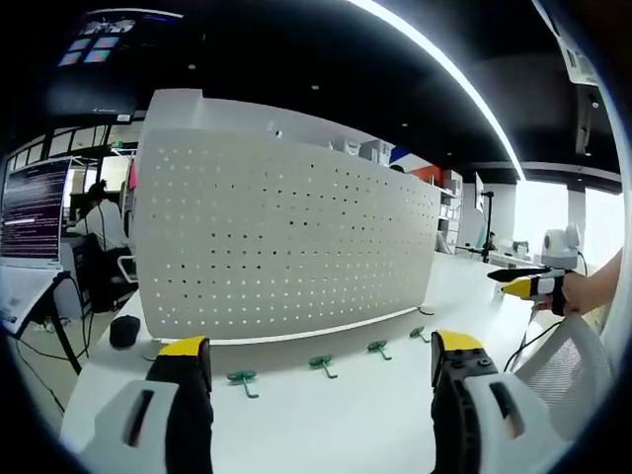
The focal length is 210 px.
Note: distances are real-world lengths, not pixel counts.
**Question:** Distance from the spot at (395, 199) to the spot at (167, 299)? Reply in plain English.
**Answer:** About 50.7 centimetres.

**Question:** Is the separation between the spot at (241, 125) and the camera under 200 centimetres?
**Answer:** no

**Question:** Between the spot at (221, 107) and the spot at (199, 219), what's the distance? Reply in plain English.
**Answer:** Just about 286.0 centimetres.

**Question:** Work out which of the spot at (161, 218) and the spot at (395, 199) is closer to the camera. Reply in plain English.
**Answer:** The closer one is the spot at (161, 218).

